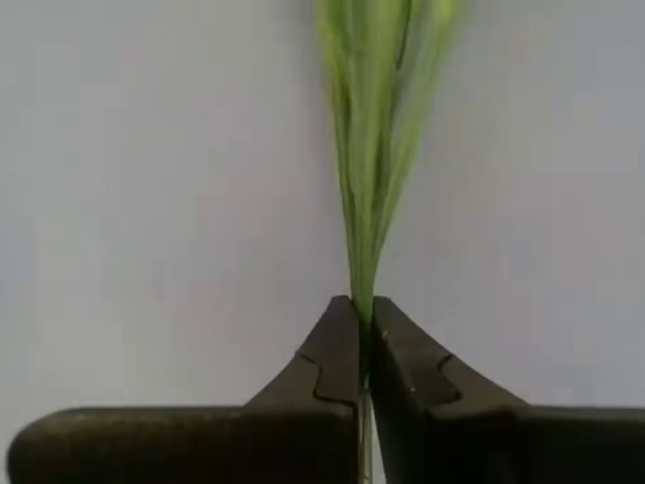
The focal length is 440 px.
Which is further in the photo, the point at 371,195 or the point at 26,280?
the point at 26,280

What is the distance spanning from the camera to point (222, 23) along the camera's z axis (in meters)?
0.132

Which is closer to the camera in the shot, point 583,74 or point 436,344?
point 436,344

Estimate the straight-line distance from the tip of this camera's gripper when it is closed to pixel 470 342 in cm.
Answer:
3.6

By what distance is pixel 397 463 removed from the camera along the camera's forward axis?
0.074 m

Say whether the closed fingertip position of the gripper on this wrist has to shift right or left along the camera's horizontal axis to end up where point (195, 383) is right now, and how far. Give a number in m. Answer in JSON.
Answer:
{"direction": "left", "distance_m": 0.049}

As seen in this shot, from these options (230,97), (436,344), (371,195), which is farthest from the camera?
(230,97)

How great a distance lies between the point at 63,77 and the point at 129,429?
138 mm

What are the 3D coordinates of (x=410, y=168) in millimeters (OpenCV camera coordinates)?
(24, -20, 119)

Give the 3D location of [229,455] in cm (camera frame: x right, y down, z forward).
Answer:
(-0.8, 1.7, 3.5)

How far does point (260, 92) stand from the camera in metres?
0.130

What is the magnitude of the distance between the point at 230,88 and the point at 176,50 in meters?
0.021

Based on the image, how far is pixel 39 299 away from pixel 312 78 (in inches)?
4.31

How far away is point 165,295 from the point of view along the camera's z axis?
13.3 cm

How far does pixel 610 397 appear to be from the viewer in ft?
0.390

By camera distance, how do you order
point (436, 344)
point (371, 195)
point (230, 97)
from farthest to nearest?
point (230, 97) → point (371, 195) → point (436, 344)

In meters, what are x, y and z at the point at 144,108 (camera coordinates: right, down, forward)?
(-0.054, -0.041, 0.133)

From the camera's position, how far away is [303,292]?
5.05 inches

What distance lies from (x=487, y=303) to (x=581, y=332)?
0.027 meters

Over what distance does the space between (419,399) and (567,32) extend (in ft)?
0.371

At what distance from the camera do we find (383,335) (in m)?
0.083

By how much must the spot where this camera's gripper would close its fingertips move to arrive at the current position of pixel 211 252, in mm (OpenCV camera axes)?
(-44, -16, 22)

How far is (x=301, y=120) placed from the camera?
129 mm

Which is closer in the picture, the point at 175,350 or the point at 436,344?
the point at 436,344

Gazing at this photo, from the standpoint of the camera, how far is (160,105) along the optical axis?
0.132 metres

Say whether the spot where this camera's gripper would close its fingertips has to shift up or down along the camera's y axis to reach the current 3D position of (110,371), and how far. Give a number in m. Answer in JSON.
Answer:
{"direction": "down", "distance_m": 0.021}

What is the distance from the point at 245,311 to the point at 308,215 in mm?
34
